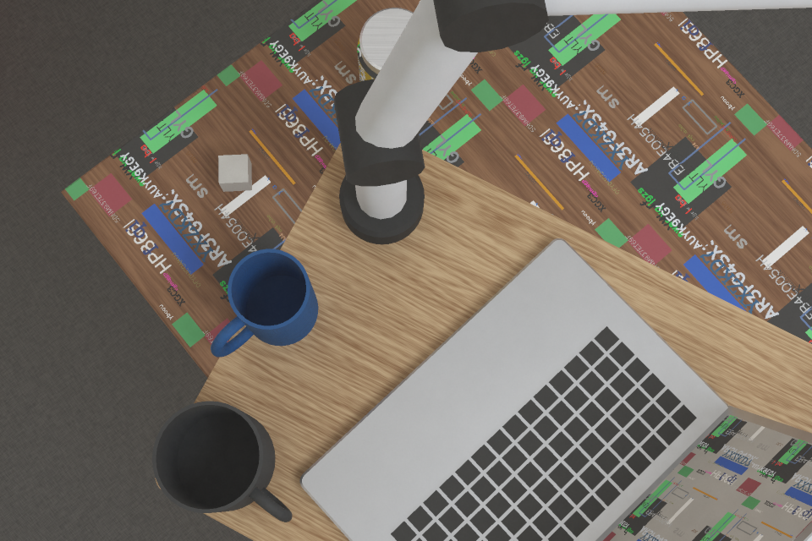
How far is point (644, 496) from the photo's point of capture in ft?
2.989

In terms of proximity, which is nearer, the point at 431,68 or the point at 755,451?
the point at 431,68

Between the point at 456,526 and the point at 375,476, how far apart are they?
0.265 ft

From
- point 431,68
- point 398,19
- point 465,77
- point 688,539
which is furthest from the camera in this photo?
point 465,77

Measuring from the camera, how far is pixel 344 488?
0.916 m

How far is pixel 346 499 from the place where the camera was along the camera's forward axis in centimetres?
91.4

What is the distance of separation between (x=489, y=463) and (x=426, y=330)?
13.1 cm

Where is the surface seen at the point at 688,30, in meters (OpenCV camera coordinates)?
(0.271, -0.230, 1.021)

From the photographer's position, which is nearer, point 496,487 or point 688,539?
point 688,539

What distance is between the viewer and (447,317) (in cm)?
96.0

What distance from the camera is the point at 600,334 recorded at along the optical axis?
3.100ft

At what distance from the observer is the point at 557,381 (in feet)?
3.070

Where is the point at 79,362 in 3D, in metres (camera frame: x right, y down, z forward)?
(-0.530, 0.149, 1.727)

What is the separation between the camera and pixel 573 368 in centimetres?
93.8

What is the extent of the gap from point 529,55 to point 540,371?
0.304m

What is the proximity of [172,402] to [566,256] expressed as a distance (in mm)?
945

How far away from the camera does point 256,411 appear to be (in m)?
0.941
